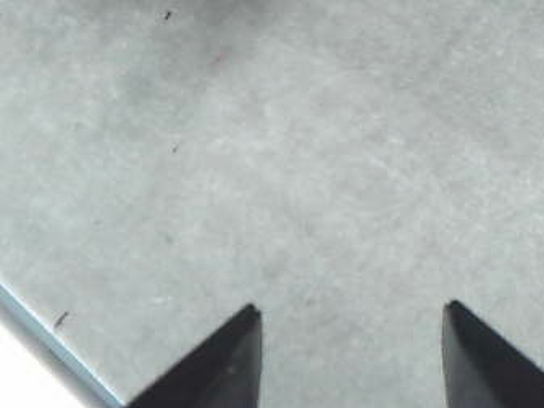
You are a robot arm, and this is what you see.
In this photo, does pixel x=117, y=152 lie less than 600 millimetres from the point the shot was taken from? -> Yes.
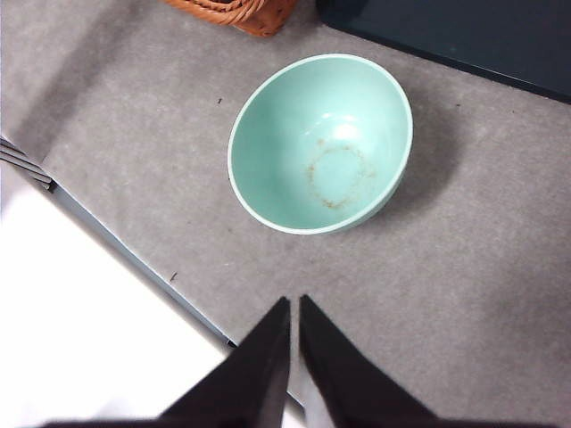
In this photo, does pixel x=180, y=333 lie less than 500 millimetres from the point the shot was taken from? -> Yes.
